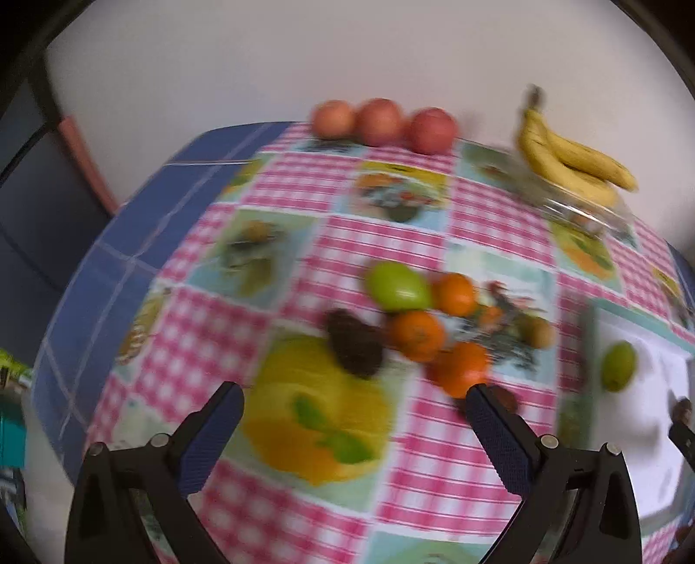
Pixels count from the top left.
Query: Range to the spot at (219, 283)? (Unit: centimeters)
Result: 23.6 cm
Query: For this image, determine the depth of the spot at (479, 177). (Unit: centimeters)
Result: 29.6 cm
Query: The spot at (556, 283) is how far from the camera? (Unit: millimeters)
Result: 207 mm
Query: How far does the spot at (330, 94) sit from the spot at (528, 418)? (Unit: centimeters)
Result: 53.1 cm
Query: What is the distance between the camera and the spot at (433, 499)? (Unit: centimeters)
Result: 13.9 cm
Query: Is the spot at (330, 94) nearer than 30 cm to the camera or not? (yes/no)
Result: no
